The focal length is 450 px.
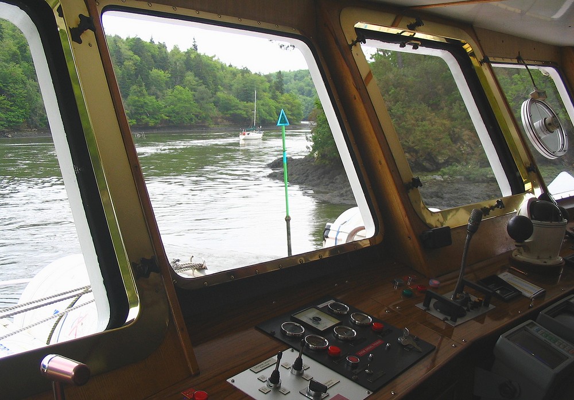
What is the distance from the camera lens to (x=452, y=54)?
9.48 ft

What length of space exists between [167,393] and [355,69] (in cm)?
166

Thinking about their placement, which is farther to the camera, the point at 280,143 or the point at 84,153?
the point at 280,143

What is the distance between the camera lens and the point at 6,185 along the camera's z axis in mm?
1322

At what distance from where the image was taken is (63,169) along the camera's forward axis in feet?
4.49

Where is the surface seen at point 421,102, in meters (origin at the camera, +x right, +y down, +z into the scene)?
(0.81, -0.59, 2.69)

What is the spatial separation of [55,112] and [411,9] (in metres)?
2.01

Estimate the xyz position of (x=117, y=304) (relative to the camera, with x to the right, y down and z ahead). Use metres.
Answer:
(-0.50, 0.31, 1.32)

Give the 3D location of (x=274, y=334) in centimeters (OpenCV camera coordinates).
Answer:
(-4, 44, 147)

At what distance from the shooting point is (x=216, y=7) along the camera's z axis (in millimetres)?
1787

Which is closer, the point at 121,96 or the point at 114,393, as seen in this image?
the point at 114,393

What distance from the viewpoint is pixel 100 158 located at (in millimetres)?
1320

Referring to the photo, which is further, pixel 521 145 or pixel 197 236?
pixel 521 145

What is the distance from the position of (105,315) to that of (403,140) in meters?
1.77

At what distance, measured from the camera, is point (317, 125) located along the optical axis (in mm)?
2246

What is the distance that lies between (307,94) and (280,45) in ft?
0.89

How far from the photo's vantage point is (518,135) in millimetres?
2926

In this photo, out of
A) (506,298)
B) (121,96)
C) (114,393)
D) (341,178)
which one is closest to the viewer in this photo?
(114,393)

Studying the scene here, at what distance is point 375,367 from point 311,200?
1.05 meters

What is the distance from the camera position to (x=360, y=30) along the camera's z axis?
2350 millimetres

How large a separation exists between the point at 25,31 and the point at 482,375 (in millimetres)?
1887

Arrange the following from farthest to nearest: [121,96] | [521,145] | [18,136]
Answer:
[521,145]
[121,96]
[18,136]

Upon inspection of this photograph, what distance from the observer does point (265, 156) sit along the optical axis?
81.3 inches
